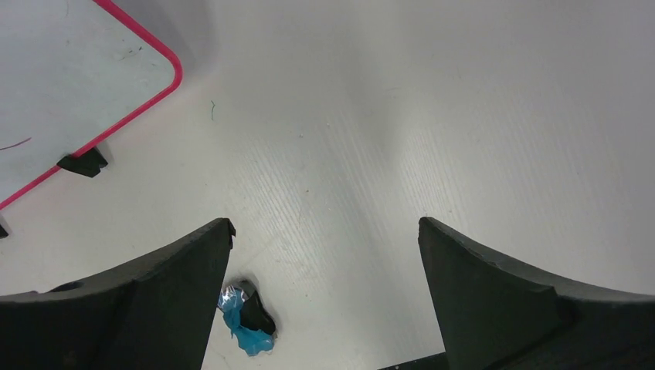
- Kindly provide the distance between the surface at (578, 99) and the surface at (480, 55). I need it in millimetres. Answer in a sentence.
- The surface at (578, 99) and the surface at (480, 55) are 86 millimetres apart.
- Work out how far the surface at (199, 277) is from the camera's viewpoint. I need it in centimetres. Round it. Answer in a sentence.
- The z-distance from the camera to the surface at (199, 277) is 11 centimetres.
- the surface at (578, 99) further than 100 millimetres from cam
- yes
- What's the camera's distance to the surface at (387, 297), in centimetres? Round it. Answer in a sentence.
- From the viewpoint of this photo, the surface at (387, 297) is 33 centimetres away.
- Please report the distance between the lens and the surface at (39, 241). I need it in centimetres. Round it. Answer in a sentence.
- In camera coordinates, the surface at (39, 241) has a depth of 36 centimetres.
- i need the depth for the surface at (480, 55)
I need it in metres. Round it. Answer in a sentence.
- Looking through the camera, the surface at (480, 55) is about 0.27 metres away.
